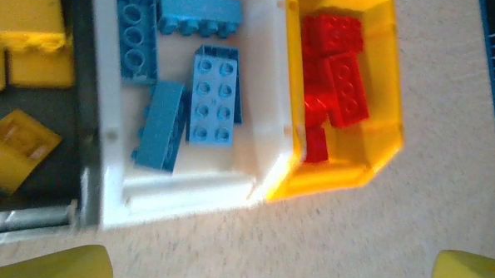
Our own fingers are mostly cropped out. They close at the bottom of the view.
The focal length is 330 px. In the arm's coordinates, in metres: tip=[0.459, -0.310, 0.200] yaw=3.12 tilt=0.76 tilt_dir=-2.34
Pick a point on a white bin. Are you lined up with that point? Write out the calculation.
White bin: pixel (187, 198)
Where the gripper would land, going straight down: (154, 208)
Offset right in the picture: about 0.022 m
Offset up in the picture: about 0.005 m
Picture right, in the arm's axes = (cos(yaw), sin(yaw)) = (cos(3.12), sin(3.12)) = (-1.000, 0.022)
Picture up, in the arm's axes = (-sin(yaw), cos(yaw)) = (-0.022, -1.000)
Move = offset right * picture right + offset up * picture up = 0.022 * (-1.000, 0.022) + 0.005 * (-0.022, -1.000) = (-0.022, -0.005) m
Target = tip + move = (0.459, -0.310) + (-0.022, -0.005) = (0.437, -0.315) m
Length of the move = sqrt((-0.022)^2 + (-0.005)^2) = 0.023 m
Lined up (within 0.02 m)? 0.023 >= 0.02, so no
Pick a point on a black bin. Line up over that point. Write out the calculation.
Black bin: pixel (58, 110)
Where the gripper would land, going straight down: (154, 208)
Offset right in the picture: about -0.057 m
Offset up in the picture: about 0.066 m
Picture right, in the arm's axes = (cos(yaw), sin(yaw)) = (cos(3.12), sin(3.12)) = (-1.000, 0.022)
Picture up, in the arm's axes = (-sin(yaw), cos(yaw)) = (-0.022, -1.000)
Move = offset right * picture right + offset up * picture up = -0.057 * (-1.000, 0.022) + 0.066 * (-0.022, -1.000) = (0.056, -0.067) m
Target = tip + move = (0.459, -0.310) + (0.056, -0.067) = (0.515, -0.377) m
Length of the move = sqrt(0.056^2 + (-0.067)^2) = 0.087 m
Lined up before moving (within 0.02 m)? 0.087 >= 0.02, so no
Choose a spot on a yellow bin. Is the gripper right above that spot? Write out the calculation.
Yellow bin: pixel (384, 72)
Where the gripper would land, going straight down: (154, 208)
Offset right in the picture: about 0.193 m
Offset up in the picture: about 0.113 m
Picture right, in the arm's axes = (cos(yaw), sin(yaw)) = (cos(3.12), sin(3.12)) = (-1.000, 0.022)
Picture up, in the arm's axes = (-sin(yaw), cos(yaw)) = (-0.022, -1.000)
Move = offset right * picture right + offset up * picture up = 0.193 * (-1.000, 0.022) + 0.113 * (-0.022, -1.000) = (-0.195, -0.109) m
Target = tip + move = (0.459, -0.310) + (-0.195, -0.109) = (0.264, -0.419) m
Length of the move = sqrt((-0.195)^2 + (-0.109)^2) = 0.223 m
Lined up (within 0.02 m)? 0.223 >= 0.02, so no
